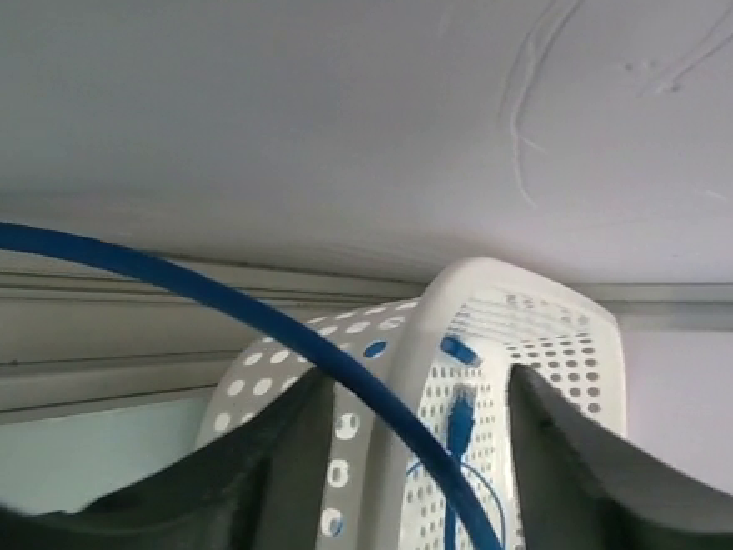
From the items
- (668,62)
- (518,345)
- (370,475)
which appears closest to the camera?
(668,62)

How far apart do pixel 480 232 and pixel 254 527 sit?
0.398 feet

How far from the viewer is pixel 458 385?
0.38 metres

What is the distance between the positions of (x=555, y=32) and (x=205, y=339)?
0.23 meters

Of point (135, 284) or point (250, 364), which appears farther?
point (135, 284)

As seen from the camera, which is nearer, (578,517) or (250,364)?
(578,517)

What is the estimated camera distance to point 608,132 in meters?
0.09

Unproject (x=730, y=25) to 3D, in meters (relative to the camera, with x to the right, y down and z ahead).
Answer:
(0.035, -0.024, 0.060)

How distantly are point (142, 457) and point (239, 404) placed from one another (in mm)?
30

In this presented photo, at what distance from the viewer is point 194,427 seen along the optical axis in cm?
20.4

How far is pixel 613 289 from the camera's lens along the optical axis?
0.41 meters

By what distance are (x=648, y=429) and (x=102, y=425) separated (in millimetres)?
369

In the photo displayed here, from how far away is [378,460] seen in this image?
13.9 cm

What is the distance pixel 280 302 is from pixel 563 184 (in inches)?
8.23

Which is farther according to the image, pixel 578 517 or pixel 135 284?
pixel 135 284

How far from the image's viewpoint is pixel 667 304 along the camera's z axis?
1.349 feet

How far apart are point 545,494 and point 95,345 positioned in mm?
173

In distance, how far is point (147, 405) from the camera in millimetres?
191

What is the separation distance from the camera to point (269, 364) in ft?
0.67

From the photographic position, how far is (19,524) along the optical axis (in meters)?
0.04

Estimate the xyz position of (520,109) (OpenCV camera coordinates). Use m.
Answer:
(0.020, -0.022, 0.084)

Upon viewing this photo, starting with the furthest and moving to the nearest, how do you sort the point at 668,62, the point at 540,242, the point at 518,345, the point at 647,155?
the point at 518,345, the point at 540,242, the point at 647,155, the point at 668,62

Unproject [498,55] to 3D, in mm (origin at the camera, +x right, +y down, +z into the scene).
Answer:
(14, -23, 69)
